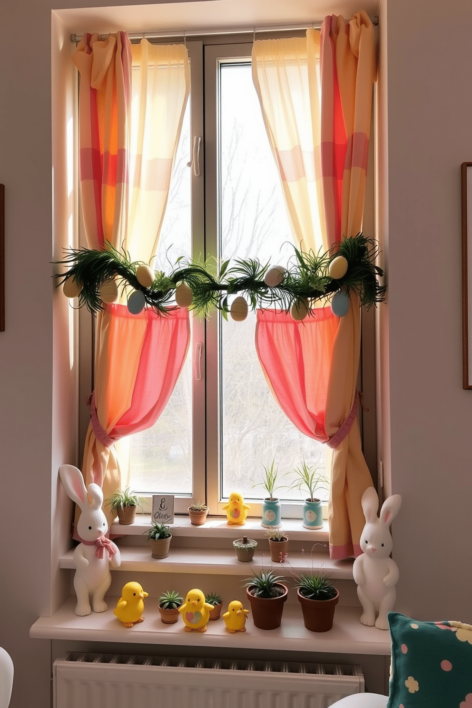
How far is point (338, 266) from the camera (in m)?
1.91
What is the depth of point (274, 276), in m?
1.95
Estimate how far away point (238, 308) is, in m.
2.00
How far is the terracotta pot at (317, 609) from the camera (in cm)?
183.8
